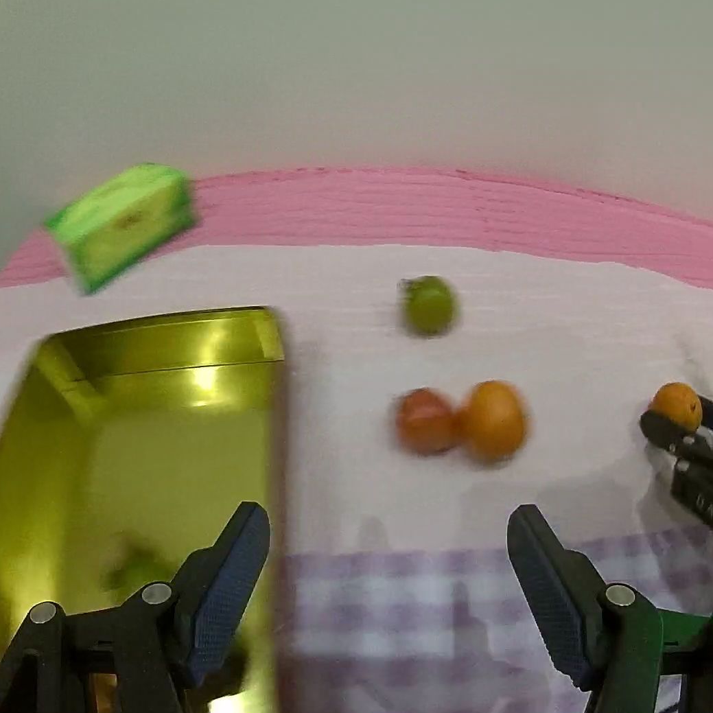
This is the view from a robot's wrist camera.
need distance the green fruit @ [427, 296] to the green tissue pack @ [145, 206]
25.9 centimeters
